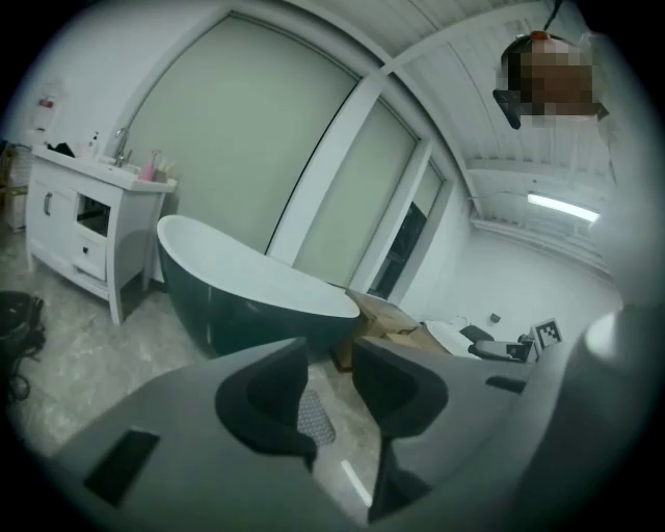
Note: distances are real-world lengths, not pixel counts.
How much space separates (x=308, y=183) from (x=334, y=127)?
20.68 inches

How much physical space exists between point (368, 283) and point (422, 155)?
1.616m

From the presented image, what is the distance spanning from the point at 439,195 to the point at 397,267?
128.5cm

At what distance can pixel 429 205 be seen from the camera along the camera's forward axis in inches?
78.57

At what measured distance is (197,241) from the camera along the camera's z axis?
707 mm

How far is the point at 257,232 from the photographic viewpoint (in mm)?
1156

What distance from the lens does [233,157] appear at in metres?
0.887

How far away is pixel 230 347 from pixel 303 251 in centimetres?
99.1

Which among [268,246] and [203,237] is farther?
[268,246]

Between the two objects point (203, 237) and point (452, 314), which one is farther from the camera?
point (452, 314)

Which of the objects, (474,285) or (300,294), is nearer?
(300,294)

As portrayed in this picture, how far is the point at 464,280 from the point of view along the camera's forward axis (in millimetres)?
2430

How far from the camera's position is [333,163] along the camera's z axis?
3.667 ft

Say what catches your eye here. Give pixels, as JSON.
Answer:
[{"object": "mat", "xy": [317, 419]}]

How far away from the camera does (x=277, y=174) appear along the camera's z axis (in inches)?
42.21

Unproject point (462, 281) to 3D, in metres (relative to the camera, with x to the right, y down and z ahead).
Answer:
(2.480, 0.340, 2.453)

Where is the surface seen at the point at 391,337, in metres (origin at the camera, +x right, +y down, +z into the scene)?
(0.422, 0.533, 1.022)

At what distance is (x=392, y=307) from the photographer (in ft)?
5.044
